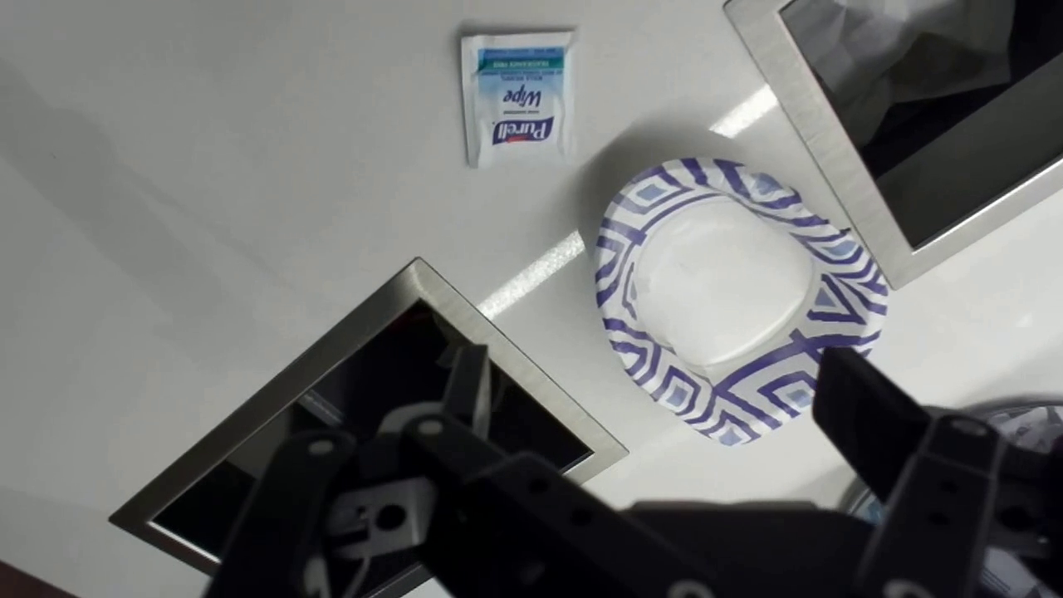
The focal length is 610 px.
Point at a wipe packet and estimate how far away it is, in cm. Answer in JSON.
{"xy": [522, 95], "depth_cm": 27.5}
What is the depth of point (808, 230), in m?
0.27
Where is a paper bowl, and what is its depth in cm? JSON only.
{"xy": [722, 283], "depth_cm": 33.2}
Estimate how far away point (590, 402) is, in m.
0.37
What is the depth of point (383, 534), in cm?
11.4
